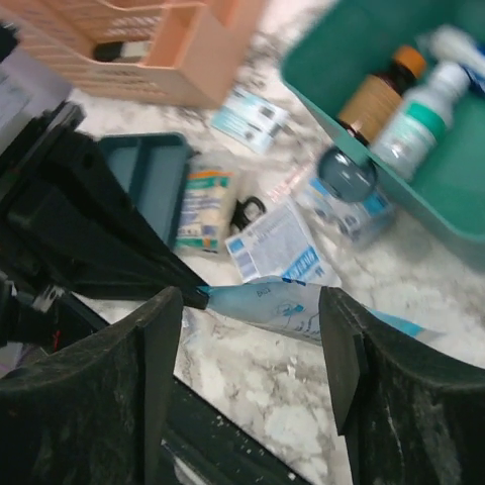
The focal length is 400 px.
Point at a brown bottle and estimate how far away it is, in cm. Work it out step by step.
Position in the image: (364, 116)
Edges: (365, 80), (398, 103)
Size in pixels = sqrt((398 - 365)^2 + (103 - 80)^2) = 40 px
Real size ≈ 3.8 cm
Depth = focal length * real size / size in pixels = 400 * 3.8 / 40 = 38.0 cm
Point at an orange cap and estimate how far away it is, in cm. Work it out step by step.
Position in the image: (406, 56)
Edges: (398, 49), (423, 70)
Size in pixels = sqrt((423 - 398)^2 + (70 - 49)^2) = 33 px
Real size ≈ 3.0 cm
Depth = focal length * real size / size in pixels = 400 * 3.0 / 33 = 36.4 cm
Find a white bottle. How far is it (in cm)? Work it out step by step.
Position in the image: (422, 118)
Edges: (403, 101), (444, 132)
Size in pixels = sqrt((444 - 403)^2 + (132 - 101)^2) = 51 px
Real size ≈ 4.4 cm
Depth = focal length * real size / size in pixels = 400 * 4.4 / 51 = 34.5 cm
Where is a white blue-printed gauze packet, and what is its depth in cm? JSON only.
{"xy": [279, 305], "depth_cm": 22.9}
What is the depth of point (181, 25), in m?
0.494
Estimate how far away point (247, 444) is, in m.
0.382
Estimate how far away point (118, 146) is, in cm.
55.8
